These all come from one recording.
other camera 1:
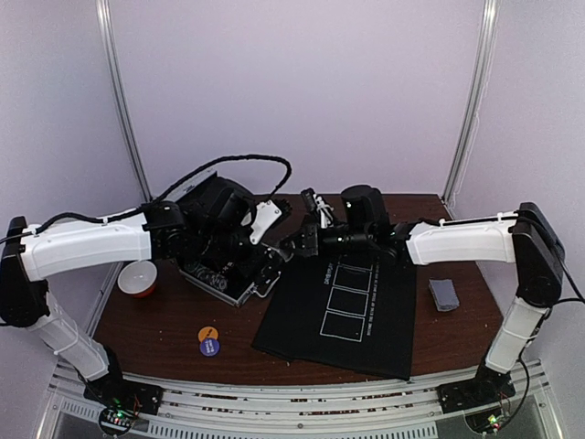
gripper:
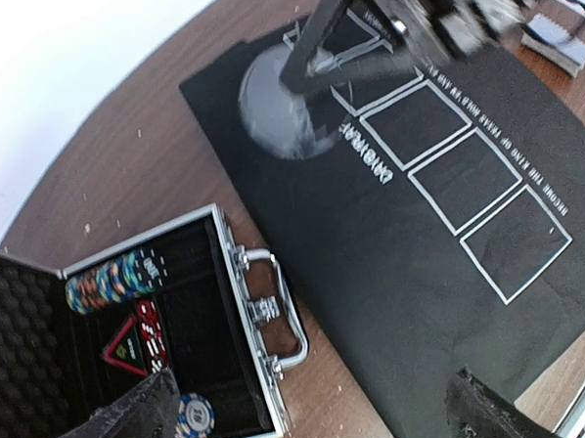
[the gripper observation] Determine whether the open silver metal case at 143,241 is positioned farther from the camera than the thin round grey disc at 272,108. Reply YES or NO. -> YES
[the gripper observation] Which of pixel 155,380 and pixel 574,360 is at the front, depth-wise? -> pixel 155,380
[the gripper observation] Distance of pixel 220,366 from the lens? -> about 27.0 centimetres
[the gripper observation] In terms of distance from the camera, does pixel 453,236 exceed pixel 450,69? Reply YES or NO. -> NO
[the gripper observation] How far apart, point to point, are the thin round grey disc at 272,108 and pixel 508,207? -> about 23.5 centimetres
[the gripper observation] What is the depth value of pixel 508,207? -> about 26.1 centimetres
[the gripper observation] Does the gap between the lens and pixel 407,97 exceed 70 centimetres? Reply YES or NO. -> NO
